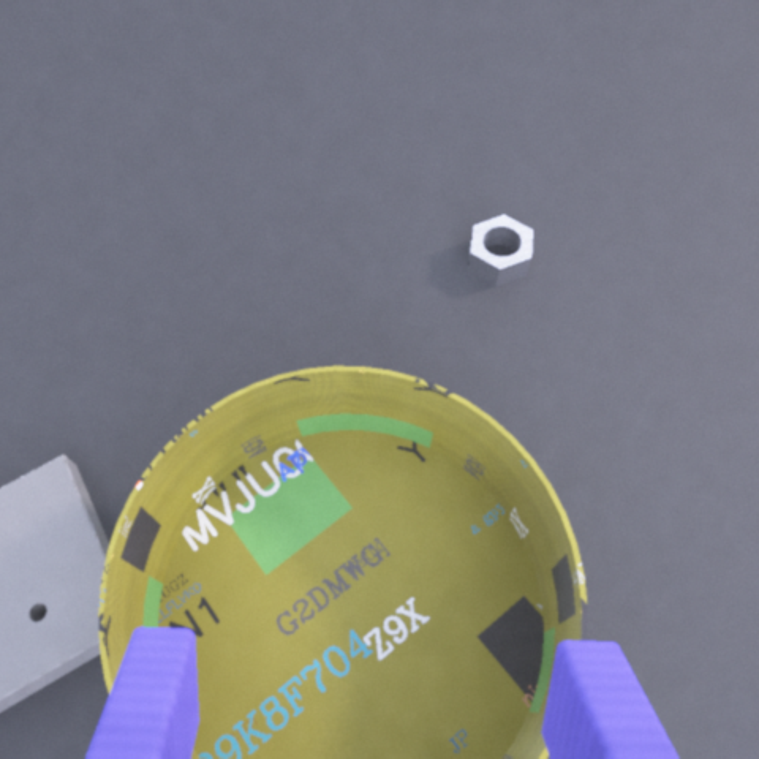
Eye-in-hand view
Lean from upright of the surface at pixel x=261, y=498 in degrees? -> 90 deg
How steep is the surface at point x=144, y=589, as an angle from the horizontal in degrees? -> 88 deg
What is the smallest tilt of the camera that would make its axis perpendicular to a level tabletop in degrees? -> 27 deg
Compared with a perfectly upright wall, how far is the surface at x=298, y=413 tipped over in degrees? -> 2 deg
